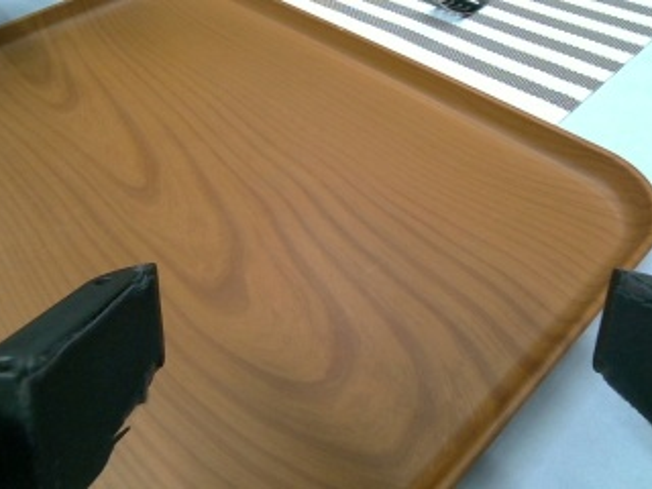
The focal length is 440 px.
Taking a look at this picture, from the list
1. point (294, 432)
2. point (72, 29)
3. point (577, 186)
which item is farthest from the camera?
point (72, 29)

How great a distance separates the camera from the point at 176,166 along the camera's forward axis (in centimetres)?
21.4

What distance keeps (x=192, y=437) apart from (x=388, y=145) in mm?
146

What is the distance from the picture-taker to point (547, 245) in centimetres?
16.6

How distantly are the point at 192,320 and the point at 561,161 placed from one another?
165 mm

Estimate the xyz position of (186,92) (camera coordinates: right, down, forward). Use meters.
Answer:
(-0.079, -0.086, 0.251)

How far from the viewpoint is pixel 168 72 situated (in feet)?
0.877

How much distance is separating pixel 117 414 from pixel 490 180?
165 mm

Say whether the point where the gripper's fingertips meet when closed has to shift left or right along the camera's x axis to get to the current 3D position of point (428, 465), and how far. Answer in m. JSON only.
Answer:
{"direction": "right", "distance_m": 0.018}

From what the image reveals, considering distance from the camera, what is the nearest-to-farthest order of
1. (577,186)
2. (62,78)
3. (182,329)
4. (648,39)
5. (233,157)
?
(182,329), (577,186), (233,157), (648,39), (62,78)

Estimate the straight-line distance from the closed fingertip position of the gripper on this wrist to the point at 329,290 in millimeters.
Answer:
53

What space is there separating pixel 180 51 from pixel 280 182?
0.469ft

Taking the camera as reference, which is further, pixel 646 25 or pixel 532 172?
pixel 646 25

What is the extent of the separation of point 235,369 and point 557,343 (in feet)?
0.347

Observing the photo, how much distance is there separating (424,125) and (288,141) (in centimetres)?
6.7

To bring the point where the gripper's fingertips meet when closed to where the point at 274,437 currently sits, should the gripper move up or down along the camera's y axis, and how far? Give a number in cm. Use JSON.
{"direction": "down", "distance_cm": 5.2}

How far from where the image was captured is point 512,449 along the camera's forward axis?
127 mm

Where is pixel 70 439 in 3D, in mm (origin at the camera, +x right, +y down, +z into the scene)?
(-35, 27, 62)

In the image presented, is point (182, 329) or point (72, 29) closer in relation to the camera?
point (182, 329)

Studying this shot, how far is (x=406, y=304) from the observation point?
0.156 m

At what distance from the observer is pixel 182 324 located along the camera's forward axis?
0.526 feet

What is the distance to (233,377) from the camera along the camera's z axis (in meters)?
0.146

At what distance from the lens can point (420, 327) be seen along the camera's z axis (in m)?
0.151

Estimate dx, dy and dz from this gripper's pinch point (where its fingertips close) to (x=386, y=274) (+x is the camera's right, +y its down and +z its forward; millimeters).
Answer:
(12, 5, 53)

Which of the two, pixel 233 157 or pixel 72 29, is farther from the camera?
pixel 72 29

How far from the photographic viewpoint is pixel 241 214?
190 mm

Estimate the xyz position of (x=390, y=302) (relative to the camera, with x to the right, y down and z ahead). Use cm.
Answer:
(2.3, 2.1, 15.8)
